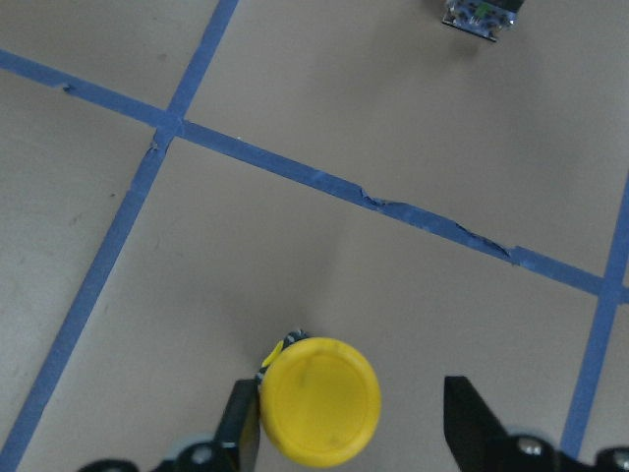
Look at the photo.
<question>Looking at this wrist-camera photo, should the end effector go up or down to be pointed right at the yellow button at 319,392?</question>
<answer>up</answer>
<question>Give the horizontal offset in the image from the fingertips to the yellow button at 319,392. I need it in inches.</question>
<answer>0.4 to the left</answer>
